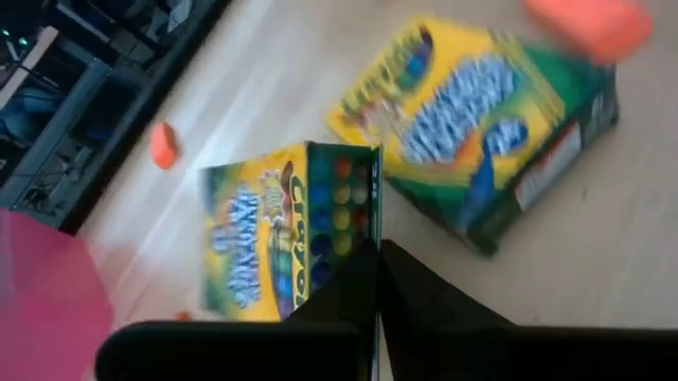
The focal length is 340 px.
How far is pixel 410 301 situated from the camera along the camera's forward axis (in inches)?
2.64

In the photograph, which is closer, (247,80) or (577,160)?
(577,160)

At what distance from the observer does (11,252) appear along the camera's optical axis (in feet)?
0.779

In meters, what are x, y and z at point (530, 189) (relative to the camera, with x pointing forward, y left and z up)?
(0.119, -0.066, 0.001)

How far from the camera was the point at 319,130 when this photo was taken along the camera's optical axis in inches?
8.64

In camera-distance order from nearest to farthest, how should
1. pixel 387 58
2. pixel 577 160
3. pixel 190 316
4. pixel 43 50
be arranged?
pixel 577 160
pixel 387 58
pixel 190 316
pixel 43 50

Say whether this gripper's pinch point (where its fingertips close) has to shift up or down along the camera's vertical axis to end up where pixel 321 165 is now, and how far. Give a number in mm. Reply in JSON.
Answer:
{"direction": "up", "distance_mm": 28}

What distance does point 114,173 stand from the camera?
15.18 inches

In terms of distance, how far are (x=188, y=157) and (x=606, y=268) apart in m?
0.303

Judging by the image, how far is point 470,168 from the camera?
0.405 feet

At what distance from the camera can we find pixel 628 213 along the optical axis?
112 millimetres

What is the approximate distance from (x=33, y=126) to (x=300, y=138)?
2.805m

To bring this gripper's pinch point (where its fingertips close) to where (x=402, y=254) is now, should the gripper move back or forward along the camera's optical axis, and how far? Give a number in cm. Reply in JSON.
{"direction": "back", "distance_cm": 1.8}

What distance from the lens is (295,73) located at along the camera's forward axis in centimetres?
26.6

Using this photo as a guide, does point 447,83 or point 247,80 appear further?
point 247,80

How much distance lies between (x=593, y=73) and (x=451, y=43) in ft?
0.195

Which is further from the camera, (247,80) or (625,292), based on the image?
(247,80)

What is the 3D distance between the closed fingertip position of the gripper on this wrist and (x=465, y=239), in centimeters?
3.9

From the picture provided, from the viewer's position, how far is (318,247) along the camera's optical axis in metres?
0.104

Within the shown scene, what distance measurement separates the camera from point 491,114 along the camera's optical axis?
0.127 m

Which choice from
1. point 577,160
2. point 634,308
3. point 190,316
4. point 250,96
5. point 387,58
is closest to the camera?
point 634,308

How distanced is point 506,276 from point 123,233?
1.055 feet

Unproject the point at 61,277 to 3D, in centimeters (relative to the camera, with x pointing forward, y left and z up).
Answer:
(24.8, 20.5, -6.1)

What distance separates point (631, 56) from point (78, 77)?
3.063m

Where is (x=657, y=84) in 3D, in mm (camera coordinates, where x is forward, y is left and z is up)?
(124, -115, 40)

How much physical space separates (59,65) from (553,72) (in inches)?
120.88

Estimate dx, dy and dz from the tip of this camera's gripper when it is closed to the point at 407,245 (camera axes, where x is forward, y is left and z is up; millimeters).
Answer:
(42, -19, -3)
